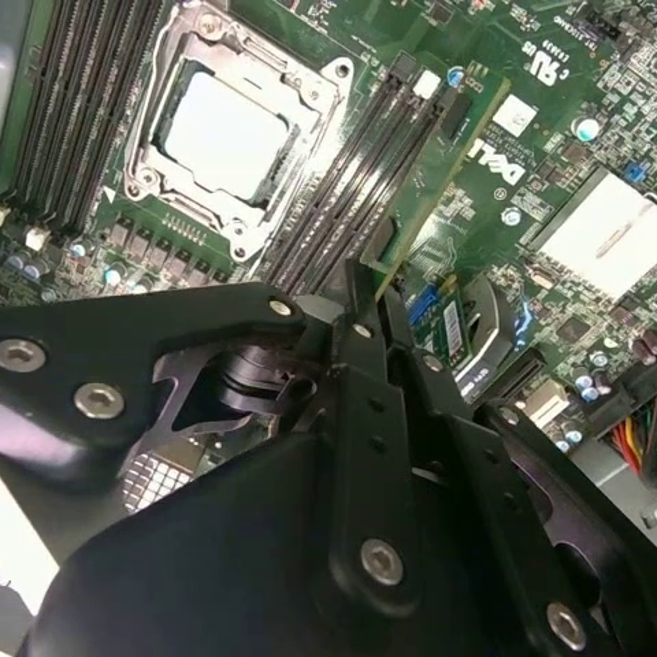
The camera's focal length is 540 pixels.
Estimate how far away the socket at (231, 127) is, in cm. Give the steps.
Real size ≈ 8.2 cm
Opposite edges: (196, 220), (265, 39)
Apparent size = √((265 - 196)² + (220 - 39)²) = 194 px
Distance = focal length × real size / apparent size = 540 × 8.2 / 194 = 22.8 cm
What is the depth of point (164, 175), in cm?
24.0
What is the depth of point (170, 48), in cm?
21.1
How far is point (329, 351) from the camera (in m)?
0.120
